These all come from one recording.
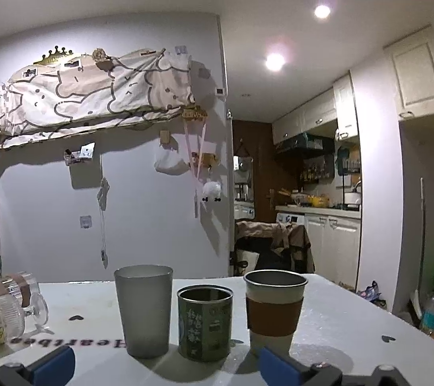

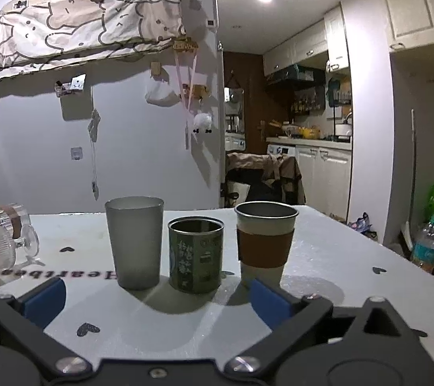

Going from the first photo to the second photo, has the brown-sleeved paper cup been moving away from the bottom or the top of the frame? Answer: The bottom
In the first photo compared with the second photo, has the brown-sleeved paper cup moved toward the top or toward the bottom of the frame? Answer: Toward the bottom
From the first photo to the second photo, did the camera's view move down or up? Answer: Down
